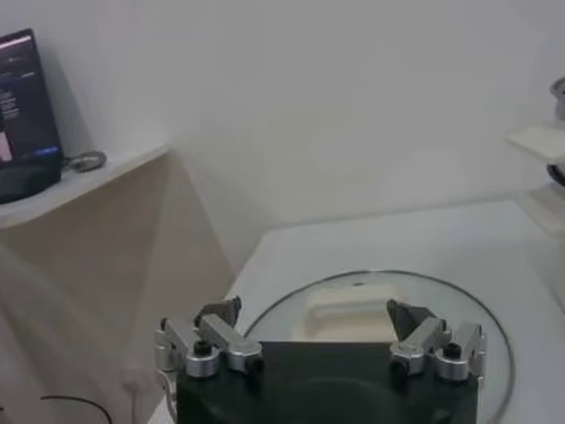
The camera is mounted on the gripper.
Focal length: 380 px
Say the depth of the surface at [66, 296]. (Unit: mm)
Approximately 990mm.

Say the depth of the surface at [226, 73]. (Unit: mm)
Approximately 681mm.

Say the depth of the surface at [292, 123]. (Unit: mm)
Approximately 682mm.

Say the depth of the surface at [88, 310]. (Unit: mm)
Approximately 989mm.

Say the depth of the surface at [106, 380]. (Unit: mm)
Approximately 1075mm.

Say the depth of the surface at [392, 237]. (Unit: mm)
Approximately 599mm.

